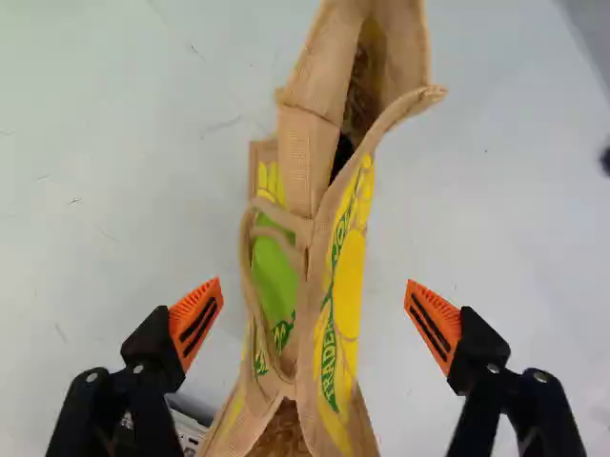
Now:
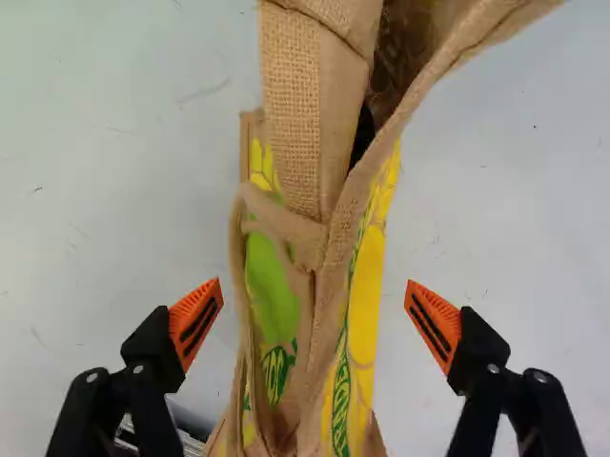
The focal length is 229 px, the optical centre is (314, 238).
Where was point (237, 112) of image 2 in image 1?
[248, 141]
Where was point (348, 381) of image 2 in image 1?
[334, 345]
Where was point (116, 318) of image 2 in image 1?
[136, 313]
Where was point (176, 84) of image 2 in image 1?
[199, 119]
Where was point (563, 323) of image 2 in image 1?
[526, 316]
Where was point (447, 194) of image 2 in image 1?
[417, 206]
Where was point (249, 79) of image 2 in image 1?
[257, 116]
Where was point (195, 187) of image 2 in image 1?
[211, 200]
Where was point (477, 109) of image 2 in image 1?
[437, 138]
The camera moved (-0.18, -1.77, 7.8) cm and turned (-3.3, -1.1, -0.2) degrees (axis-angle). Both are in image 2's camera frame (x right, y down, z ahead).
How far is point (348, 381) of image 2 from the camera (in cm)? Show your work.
Match in image 1: (334, 345)
Lens distortion: small
Without the rotation = (334, 345) rotated by (3.3, 1.1, 0.2) degrees = (338, 330)
Disparity in y = 330 − 381 = -51 px
Pixels from centre = 330 − 238 = 92 px
Depth = (focal length × move down − pixels from centre × move ahead) / disparity = (229 × (-1.77) − 92 × 7.8) / (-51) = (-405.33 − 717.6) / (-51) = -1122.93 / (-51) = 22.0 cm
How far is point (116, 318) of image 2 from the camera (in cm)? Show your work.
Match in image 1: (136, 313)
Lens distortion: small
Without the rotation = (136, 313) rotated by (3.3, 1.1, 0.2) degrees = (146, 297)
Disparity in x = 146 − 116 = 30 px
Pixels from centre = 146 − 314 = -168 px
Depth = (focal length × move right − pixels from centre × move ahead) / disparity = (229 × (-0.18) − (-168) × 7.8) / 30 = (-41.22 − (-1310.4)) / 30 = 1269.18 / 30 = 42.3 cm
